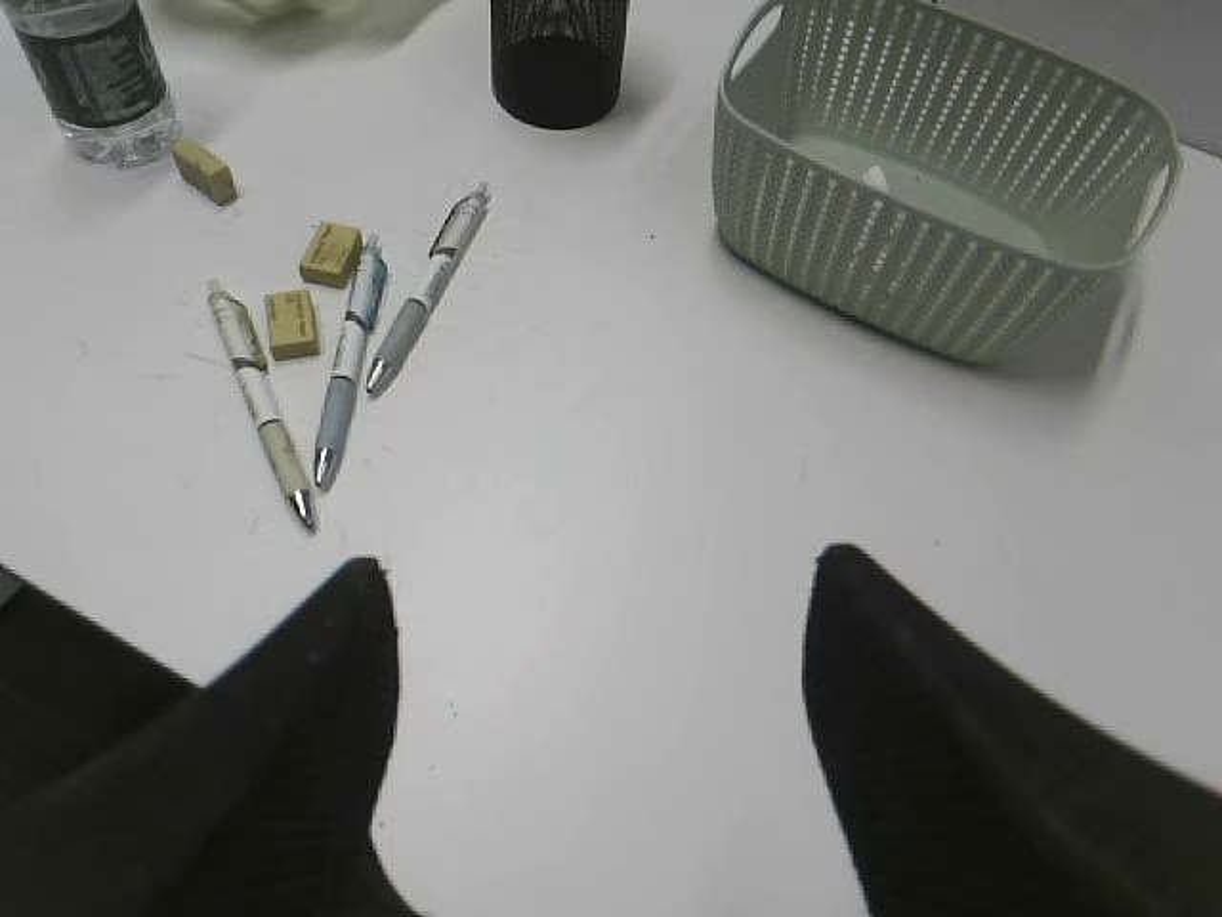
Q: The basket at (923, 170) would linger in the frame longest under a pan in which direction, left or right?
A: right
Q: Would swinging the camera left bring the eraser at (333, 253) closer to the middle of the image?
A: yes
Q: As a shutter curtain closes across the frame starting from the left, which is hidden last, the eraser or the bottle at (90, 56)?
A: the eraser
